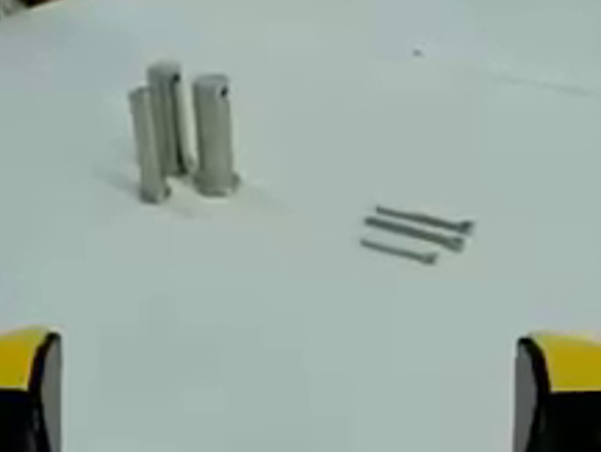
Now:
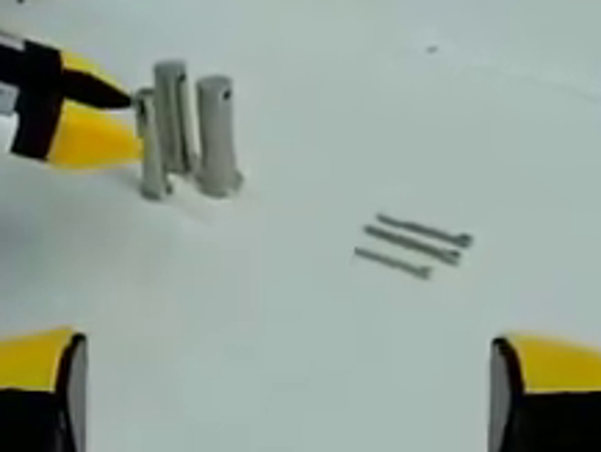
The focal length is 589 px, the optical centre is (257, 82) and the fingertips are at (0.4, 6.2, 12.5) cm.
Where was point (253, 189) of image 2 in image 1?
[251, 188]
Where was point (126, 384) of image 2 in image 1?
[106, 381]
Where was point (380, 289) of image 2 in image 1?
[383, 278]
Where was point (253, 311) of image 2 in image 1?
[259, 304]
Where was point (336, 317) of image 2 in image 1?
[344, 305]
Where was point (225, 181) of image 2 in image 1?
[223, 181]
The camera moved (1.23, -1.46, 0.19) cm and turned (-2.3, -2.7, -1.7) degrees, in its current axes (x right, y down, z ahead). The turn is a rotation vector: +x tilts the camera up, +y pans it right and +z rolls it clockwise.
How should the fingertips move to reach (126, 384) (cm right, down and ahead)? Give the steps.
In image 1: (106, 381)
Lens distortion: too large to triangulate
Depth ≈ 20.5 cm
Right of the camera ≈ -5.2 cm
Down from the camera ≈ 11.8 cm
Offset = (right, down, depth) - fingertips = (-5.2, 11.8, 20.5) - (0.4, 6.2, 12.5) = (-5.6, 5.6, 8.0) cm
Between the fingers? no
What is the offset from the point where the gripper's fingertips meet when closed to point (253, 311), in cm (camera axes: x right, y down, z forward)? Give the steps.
In image 1: (259, 304)
Lens distortion: too large to triangulate
Depth ≈ 24.2 cm
Right of the camera ≈ -0.2 cm
Down from the camera ≈ 10.0 cm
Offset = (right, down, depth) - fingertips = (-0.2, 10.0, 24.2) - (0.4, 6.2, 12.5) = (-0.6, 3.8, 11.7) cm
Between the fingers? no
